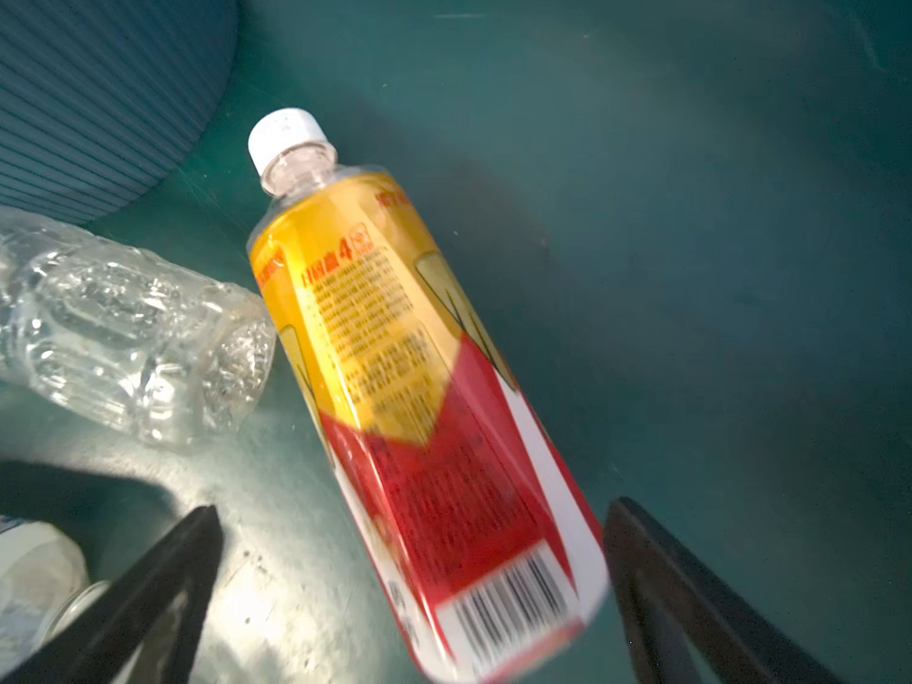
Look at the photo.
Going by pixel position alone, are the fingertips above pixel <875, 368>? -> no
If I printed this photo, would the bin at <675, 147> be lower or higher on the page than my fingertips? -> higher
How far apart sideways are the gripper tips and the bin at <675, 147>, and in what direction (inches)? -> right by 5.1 inches
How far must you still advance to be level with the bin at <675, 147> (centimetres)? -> 13.3 centimetres
